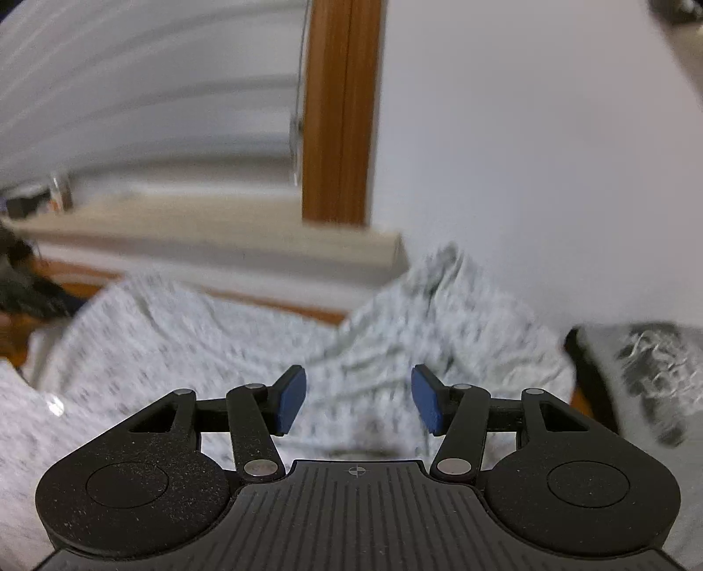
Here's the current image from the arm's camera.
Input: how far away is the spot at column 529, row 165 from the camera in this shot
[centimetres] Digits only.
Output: 30.1
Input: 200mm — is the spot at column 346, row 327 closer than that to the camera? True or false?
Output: False
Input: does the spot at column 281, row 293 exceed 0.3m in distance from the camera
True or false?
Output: True
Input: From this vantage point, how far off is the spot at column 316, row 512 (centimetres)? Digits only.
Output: 4.5
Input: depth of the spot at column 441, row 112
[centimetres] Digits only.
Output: 29.2
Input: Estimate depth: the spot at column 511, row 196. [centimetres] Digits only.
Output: 32.0
